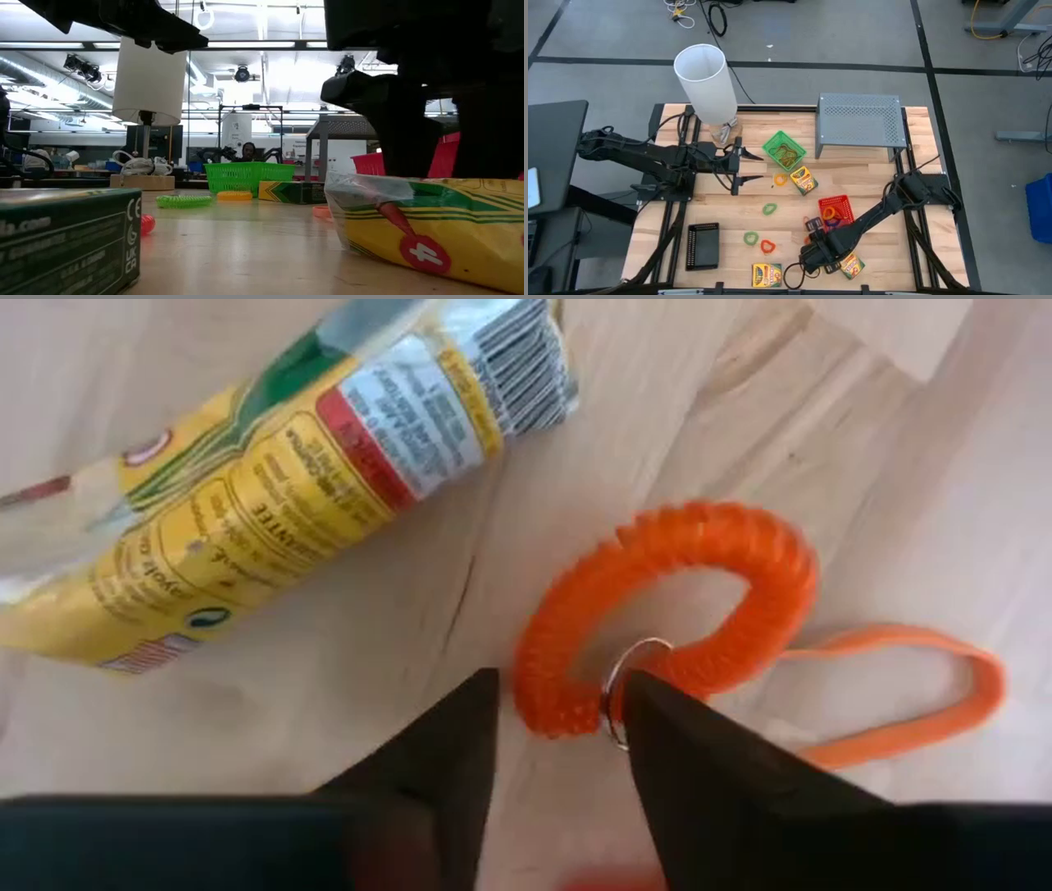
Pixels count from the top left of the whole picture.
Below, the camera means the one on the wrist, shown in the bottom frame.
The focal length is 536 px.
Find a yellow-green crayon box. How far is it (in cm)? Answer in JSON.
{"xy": [282, 472], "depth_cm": 6.6}
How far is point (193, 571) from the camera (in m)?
0.069
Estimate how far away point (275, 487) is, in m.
0.066
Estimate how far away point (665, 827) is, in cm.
8.6
